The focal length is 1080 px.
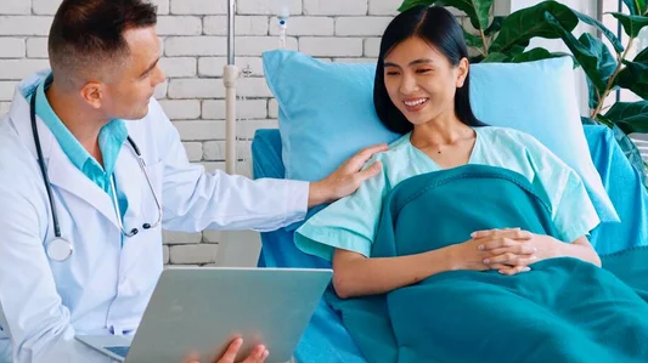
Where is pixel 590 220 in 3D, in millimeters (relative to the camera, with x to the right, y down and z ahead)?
(597, 87, 2433)

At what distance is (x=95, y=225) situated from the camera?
6.35ft

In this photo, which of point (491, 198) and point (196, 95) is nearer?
point (491, 198)

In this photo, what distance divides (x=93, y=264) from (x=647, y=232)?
1.42 meters

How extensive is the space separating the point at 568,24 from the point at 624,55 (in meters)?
0.25

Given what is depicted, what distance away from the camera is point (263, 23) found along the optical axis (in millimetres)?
3690

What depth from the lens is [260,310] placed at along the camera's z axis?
5.39 ft

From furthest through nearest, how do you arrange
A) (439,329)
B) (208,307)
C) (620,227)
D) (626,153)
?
1. (626,153)
2. (620,227)
3. (439,329)
4. (208,307)

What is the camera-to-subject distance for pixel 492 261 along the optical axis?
213cm

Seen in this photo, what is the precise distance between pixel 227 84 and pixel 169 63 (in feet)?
3.10

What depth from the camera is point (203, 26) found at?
3.62 m

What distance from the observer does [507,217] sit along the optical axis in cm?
231

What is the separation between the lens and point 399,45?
241 centimetres

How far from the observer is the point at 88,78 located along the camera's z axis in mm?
1873

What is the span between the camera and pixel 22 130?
6.21ft

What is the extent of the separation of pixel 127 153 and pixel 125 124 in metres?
0.06

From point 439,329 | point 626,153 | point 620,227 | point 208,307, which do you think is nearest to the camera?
point 208,307

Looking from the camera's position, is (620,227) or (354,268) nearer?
(354,268)

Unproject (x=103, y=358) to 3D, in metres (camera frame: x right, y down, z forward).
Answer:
(-0.36, 0.29, 1.77)

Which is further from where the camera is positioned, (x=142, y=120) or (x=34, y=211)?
(x=142, y=120)

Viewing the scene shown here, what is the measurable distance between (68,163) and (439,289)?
0.72 m

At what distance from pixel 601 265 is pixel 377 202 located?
519 millimetres

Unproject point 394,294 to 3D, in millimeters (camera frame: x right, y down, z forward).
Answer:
(141, 226, 2162)
